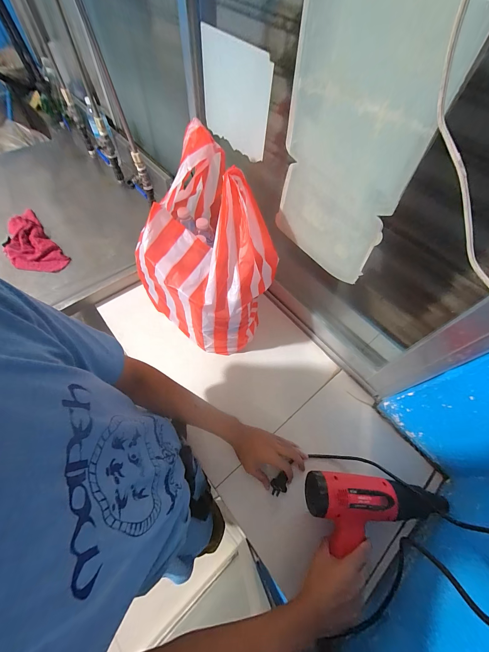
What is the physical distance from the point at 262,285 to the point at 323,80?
0.343 m

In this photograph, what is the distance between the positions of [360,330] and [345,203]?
419mm

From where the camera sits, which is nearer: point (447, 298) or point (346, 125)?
point (346, 125)

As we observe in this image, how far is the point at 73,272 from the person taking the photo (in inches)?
30.13

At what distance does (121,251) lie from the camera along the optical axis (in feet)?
2.639

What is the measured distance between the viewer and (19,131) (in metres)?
1.252

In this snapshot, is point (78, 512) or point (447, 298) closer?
point (78, 512)

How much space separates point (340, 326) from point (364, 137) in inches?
17.45

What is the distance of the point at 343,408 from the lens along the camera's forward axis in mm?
648

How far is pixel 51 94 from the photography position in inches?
42.84

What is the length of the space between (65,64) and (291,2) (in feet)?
3.732

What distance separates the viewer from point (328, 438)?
2.068 ft

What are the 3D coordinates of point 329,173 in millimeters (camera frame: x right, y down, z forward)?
(152, -274, 450)

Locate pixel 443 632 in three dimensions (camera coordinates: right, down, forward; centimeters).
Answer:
(26.3, 40.5, 33.3)

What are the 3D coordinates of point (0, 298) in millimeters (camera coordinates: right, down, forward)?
(-223, -25, 229)

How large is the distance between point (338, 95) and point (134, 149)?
23.78 inches

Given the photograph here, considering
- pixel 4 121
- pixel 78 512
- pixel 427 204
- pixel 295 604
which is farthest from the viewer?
pixel 4 121

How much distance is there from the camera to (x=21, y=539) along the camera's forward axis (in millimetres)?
170

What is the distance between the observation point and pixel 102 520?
9.11 inches

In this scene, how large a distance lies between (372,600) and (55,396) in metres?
0.617

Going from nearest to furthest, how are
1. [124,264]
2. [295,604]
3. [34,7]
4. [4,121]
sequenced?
[295,604]
[124,264]
[34,7]
[4,121]

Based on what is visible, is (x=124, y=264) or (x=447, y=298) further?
(x=124, y=264)

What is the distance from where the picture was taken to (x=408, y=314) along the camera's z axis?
0.778 m
